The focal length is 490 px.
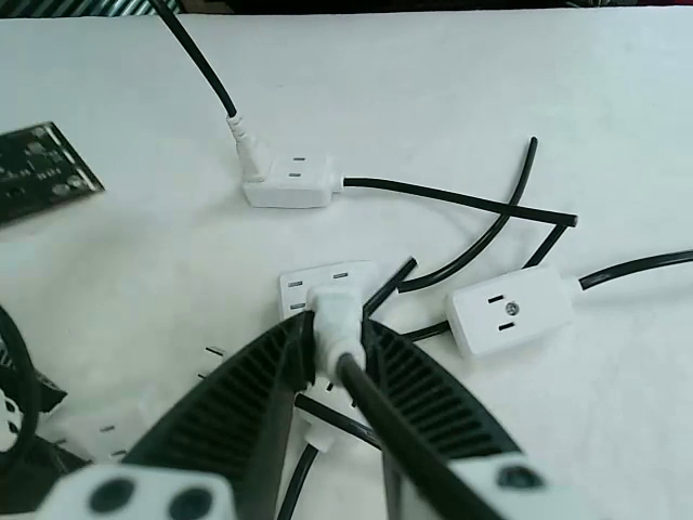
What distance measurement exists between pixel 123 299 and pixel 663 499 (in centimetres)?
26.6

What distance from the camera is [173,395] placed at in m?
0.239

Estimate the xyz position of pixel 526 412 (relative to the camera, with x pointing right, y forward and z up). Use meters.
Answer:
(0.078, 0.207, -0.067)

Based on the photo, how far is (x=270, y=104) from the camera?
333mm

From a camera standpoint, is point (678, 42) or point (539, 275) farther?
point (678, 42)

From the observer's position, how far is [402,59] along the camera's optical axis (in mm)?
333

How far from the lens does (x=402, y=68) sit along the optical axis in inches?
12.92

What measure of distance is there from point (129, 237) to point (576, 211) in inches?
9.88

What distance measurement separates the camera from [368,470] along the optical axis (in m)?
0.206

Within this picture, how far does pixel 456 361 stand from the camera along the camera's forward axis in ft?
0.732

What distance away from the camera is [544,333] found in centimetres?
20.9

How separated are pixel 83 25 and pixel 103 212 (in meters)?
0.222

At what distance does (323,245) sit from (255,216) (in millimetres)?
48

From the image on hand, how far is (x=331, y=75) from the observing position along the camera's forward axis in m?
0.337

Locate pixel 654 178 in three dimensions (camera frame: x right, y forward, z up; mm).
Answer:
(161, 254, 38)

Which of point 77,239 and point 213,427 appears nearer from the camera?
point 213,427

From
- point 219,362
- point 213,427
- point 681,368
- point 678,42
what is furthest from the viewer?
point 678,42
